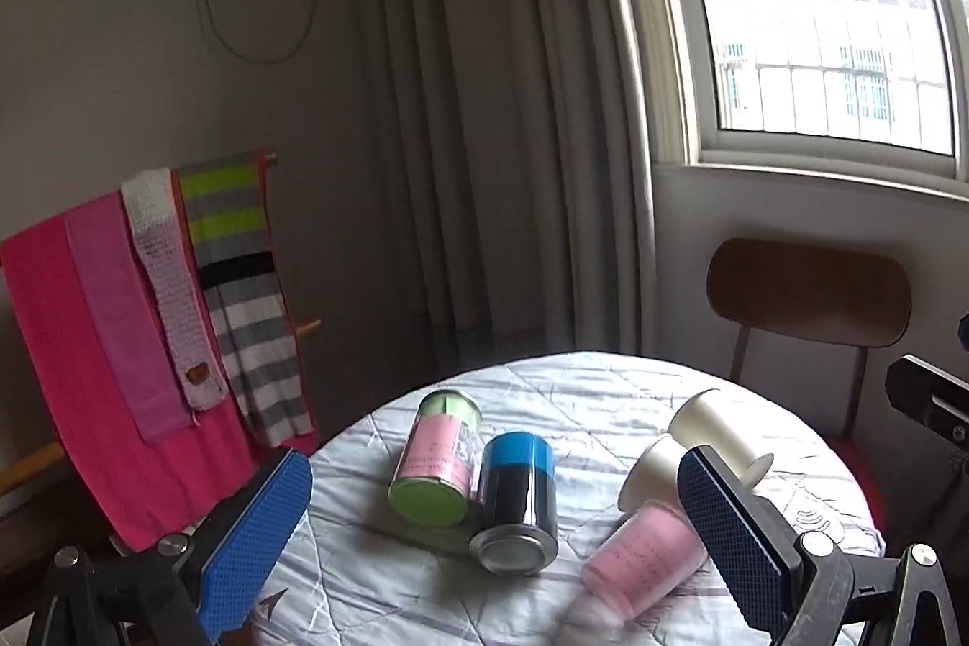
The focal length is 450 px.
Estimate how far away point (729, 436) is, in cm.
32.2
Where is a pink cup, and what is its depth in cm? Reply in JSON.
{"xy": [654, 551], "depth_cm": 24.0}
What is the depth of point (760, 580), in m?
0.062
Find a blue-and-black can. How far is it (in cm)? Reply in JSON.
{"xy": [515, 496], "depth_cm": 30.2}
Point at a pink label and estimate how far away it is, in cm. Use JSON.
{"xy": [439, 450], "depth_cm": 35.7}
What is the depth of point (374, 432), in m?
0.489
